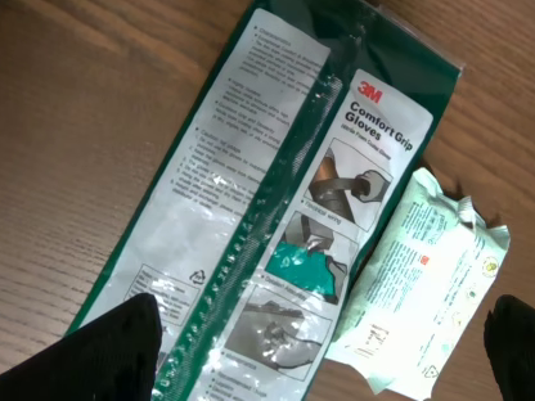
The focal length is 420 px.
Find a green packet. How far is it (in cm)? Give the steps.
Location: (270, 199)
Endpoints: (171, 146), (366, 253)
Span in the image = √((366 - 171)² + (253 - 146)²) = 222 px
True span ≈ 13.0 cm
Depth = focal length · true span / span in the image = 420 · 13.0 / 222 = 24.6 cm
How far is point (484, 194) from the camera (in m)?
0.292
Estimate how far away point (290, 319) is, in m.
0.241
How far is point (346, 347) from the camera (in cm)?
25.1
